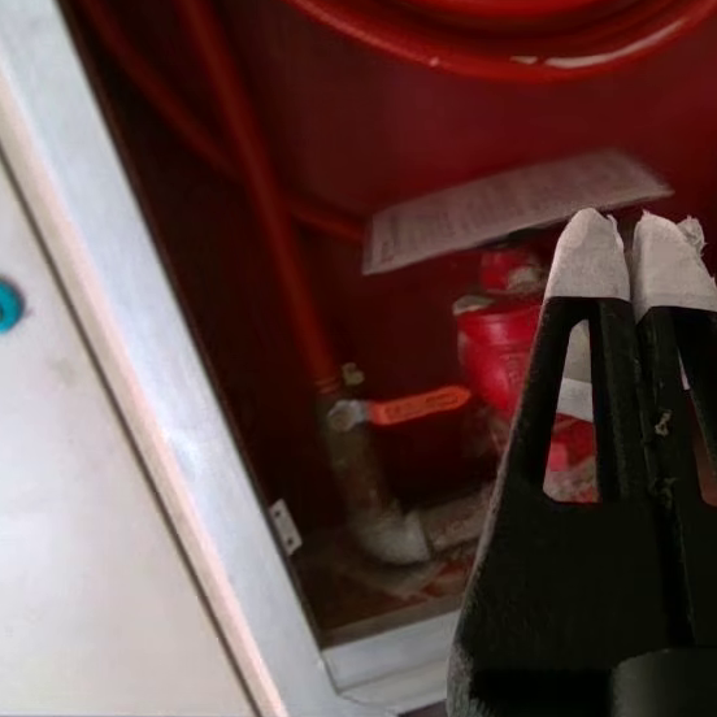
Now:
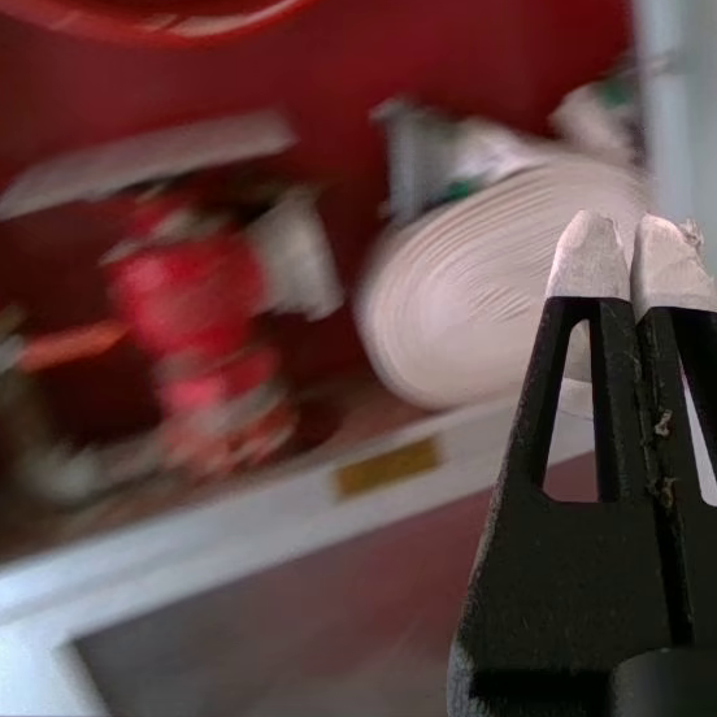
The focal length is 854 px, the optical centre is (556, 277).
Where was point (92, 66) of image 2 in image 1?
[434, 104]
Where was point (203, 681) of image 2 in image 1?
out of view
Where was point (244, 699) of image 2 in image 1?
out of view
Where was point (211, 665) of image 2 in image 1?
out of view
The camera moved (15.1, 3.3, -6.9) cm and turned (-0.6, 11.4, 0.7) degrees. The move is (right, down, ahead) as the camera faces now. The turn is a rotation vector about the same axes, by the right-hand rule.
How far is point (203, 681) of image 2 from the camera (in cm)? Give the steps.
In image 1: out of view, so can't triangulate
Depth by eye: about 72.4 cm
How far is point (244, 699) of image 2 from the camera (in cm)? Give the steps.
In image 1: out of view, so can't triangulate
Depth by eye: about 74.6 cm
